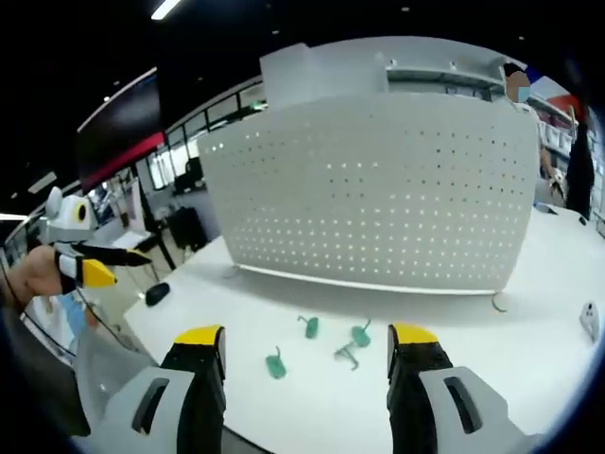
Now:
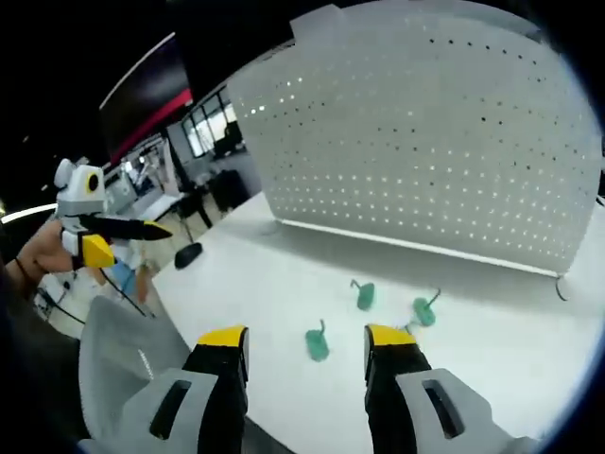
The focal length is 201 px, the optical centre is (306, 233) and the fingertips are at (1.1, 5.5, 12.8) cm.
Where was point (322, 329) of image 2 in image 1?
[278, 354]
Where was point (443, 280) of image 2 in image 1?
[377, 310]
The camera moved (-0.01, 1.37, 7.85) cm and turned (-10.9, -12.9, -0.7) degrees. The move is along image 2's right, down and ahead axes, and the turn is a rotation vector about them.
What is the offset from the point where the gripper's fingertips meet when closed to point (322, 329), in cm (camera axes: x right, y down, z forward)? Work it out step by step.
In image 1: (278, 354)
Lens distortion: too large to triangulate
Depth by eye ≈ 25.2 cm
Right of the camera ≈ 2.3 cm
Down from the camera ≈ 13.1 cm
Offset = (right, down, depth) − fingertips = (2.3, 13.1, 25.2) − (1.1, 5.5, 12.8) = (1.2, 7.6, 12.4) cm
If I closed now, would that point be between the fingertips? no
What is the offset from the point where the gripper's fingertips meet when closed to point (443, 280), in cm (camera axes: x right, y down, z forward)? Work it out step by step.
In image 1: (377, 310)
Lens distortion: too large to triangulate
Depth by eye ≈ 25.2 cm
Right of the camera ≈ 21.3 cm
Down from the camera ≈ 7.2 cm
Offset = (right, down, depth) − fingertips = (21.3, 7.2, 25.2) − (1.1, 5.5, 12.8) = (20.2, 1.7, 12.4) cm
If I closed now, would that point be between the fingertips? no
